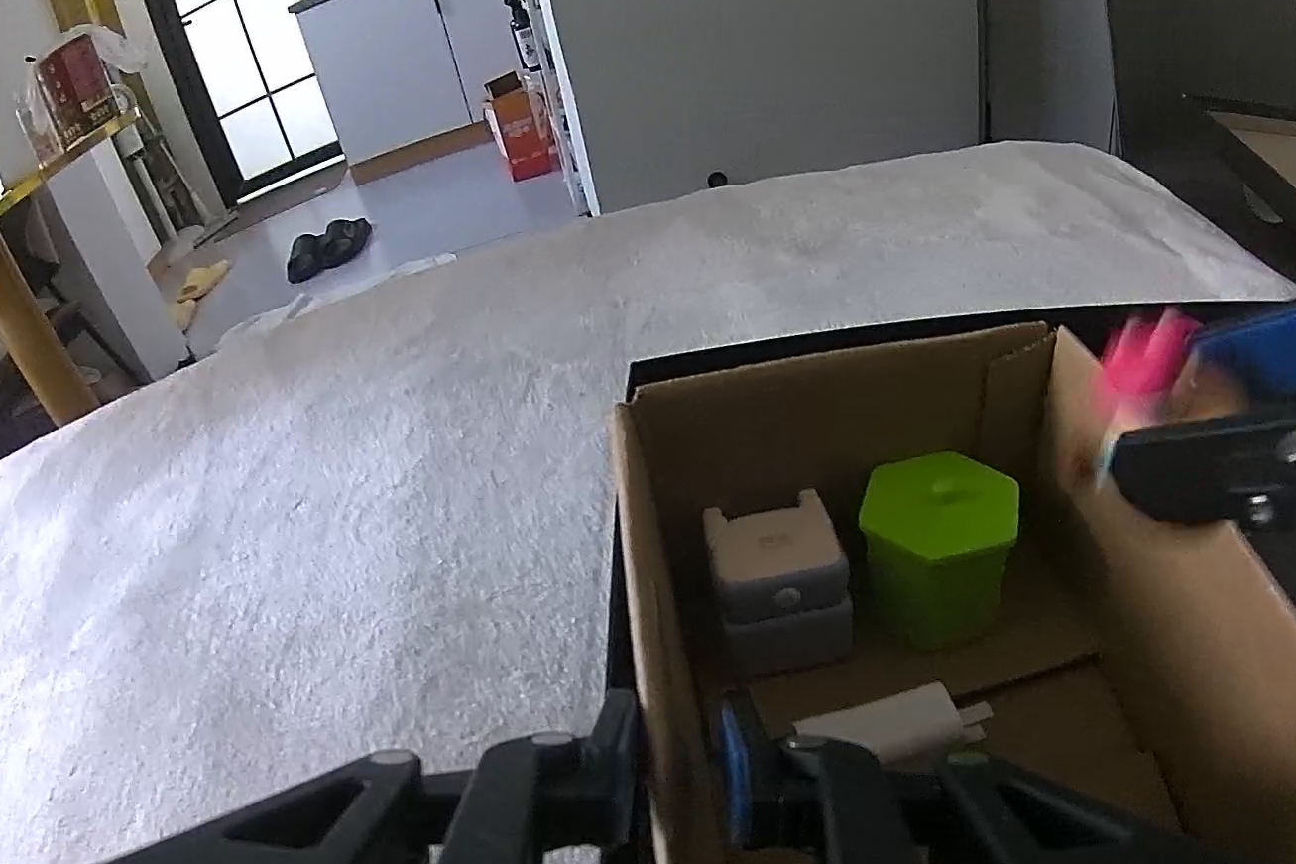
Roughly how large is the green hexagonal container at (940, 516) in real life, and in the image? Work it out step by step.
True span ~ 6.3 cm
Edge pixels: (908, 642), (955, 453)
Span in the image = sqrt((955 - 908)**2 + (642 - 453)**2) = 195 px
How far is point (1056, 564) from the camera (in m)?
0.236
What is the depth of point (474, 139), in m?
2.186
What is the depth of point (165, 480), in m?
0.418
